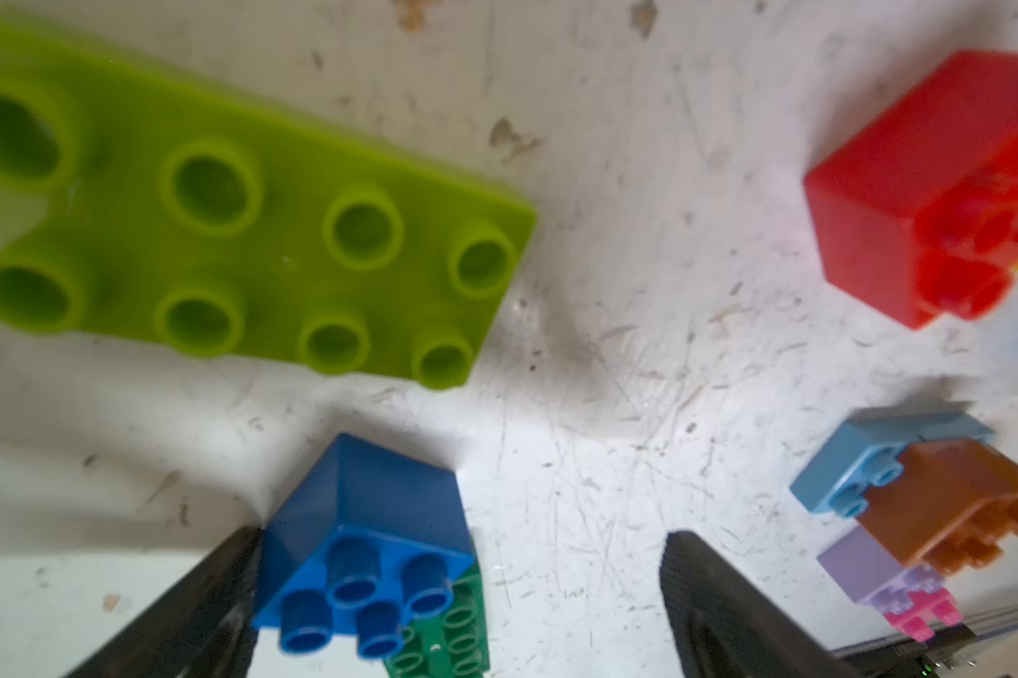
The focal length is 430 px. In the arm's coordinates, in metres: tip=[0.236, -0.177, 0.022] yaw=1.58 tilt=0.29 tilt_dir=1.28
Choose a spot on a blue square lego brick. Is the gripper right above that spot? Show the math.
Blue square lego brick: pixel (367, 542)
Spot straight below the gripper: (465, 554)
Error right in the image ≈ -0.020 m
Error up in the image ≈ 0.019 m
Image right, in the arm's axes = (cos(yaw), sin(yaw)) = (cos(1.58), sin(1.58)) = (-0.009, 1.000)
Image up, in the arm's axes = (-sin(yaw), cos(yaw)) = (-1.000, -0.009)
Move = error right * image right + error up * image up = -0.020 * (-0.009, 1.000) + 0.019 * (-1.000, -0.009) = (-0.019, -0.020) m
New position = tip + move = (0.236, -0.177) + (-0.019, -0.020) = (0.217, -0.197) m
Distance to move = sqrt((-0.019)^2 + (-0.020)^2) = 0.028 m
Lined up (within 0.02 m)? 0.028 >= 0.02, so no
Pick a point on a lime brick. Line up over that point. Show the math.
Lime brick: pixel (172, 212)
Spot straight below the gripper: (465, 554)
Error right in the image ≈ -0.033 m
Error up in the image ≈ 0.078 m
Image right, in the arm's axes = (cos(yaw), sin(yaw)) = (cos(1.58), sin(1.58)) = (-0.009, 1.000)
Image up, in the arm's axes = (-sin(yaw), cos(yaw)) = (-1.000, -0.009)
Move = error right * image right + error up * image up = -0.033 * (-0.009, 1.000) + 0.078 * (-1.000, -0.009) = (-0.078, -0.034) m
New position = tip + move = (0.236, -0.177) + (-0.078, -0.034) = (0.158, -0.211) m
Distance to move = sqrt((-0.078)^2 + (-0.034)^2) = 0.085 m
Lined up already (within 0.02 m)? 0.085 >= 0.02, so no
